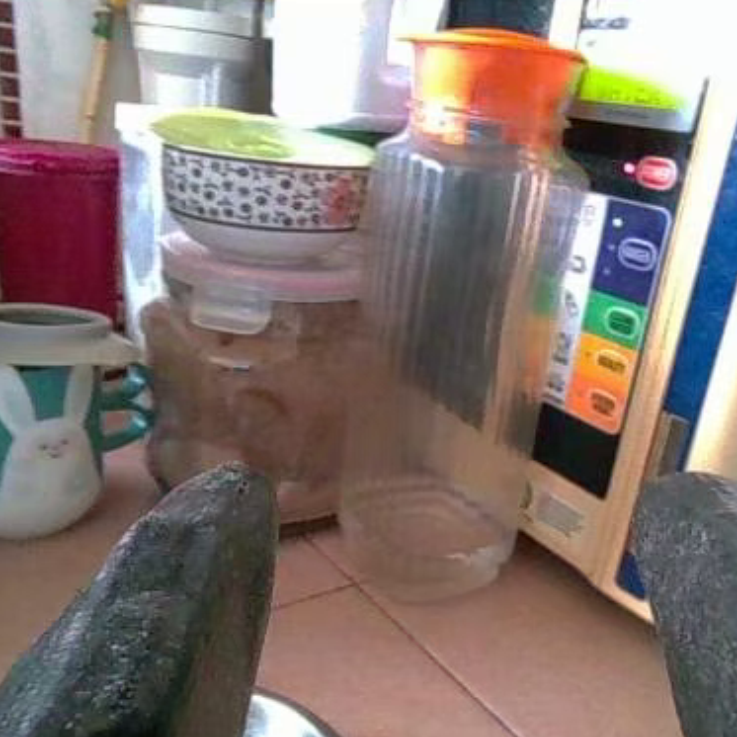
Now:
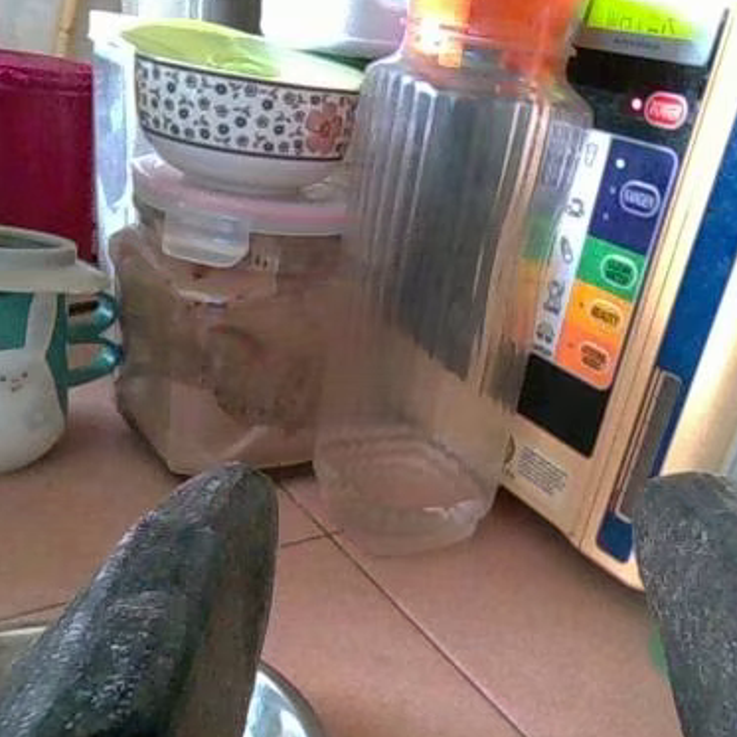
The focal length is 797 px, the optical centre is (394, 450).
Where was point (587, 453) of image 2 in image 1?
[602, 495]
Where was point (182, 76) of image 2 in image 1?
[207, 162]
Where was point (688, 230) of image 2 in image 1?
[685, 281]
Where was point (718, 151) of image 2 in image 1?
[708, 208]
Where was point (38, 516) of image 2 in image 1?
[78, 576]
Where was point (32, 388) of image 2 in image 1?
[71, 454]
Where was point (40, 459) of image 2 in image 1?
[78, 521]
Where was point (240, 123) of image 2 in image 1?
[260, 201]
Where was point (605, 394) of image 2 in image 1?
[616, 438]
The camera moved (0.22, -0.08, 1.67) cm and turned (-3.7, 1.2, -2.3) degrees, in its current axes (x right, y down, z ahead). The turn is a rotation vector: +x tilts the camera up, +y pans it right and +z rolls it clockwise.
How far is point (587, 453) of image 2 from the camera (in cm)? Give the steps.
Match in image 1: (602, 495)
Lens distortion: small
With the camera's turn undone = (602, 495) rotated by (3.7, -1.2, 2.3) degrees = (583, 451)
Disparity in x = 583 − 587 = -4 px, too small to triangulate
Depth ≈ 35.9 cm
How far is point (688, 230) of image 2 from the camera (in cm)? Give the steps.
Match in image 1: (685, 281)
Lens distortion: small
With the camera's turn undone = (685, 281) rotated by (3.7, -1.2, 2.3) degrees = (678, 240)
Disparity in x = 678 − 688 = -10 px
Pixels from centre = 678 − 394 = 284 px
Depth = (focal length × move right − pixels from centre × move ahead) / disparity = (797 × 0.22 − 284 × 1.67) / (-10) = (175.34 − 474.28) / (-10) = -298.94 / (-10) = 29.9 cm
